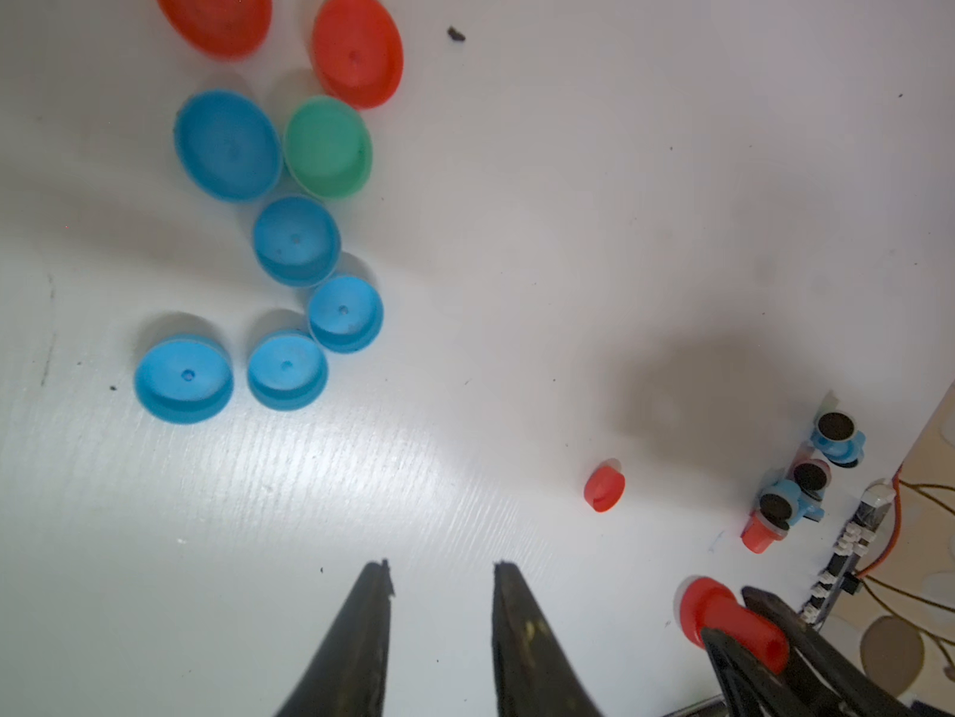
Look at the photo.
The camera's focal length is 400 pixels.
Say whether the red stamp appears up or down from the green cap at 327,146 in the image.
down
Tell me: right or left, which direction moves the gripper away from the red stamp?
left
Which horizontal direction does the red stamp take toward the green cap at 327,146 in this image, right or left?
left
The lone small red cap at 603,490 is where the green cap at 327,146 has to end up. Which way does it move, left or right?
right
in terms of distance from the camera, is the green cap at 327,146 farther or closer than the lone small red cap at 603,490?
closer
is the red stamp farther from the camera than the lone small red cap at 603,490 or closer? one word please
closer
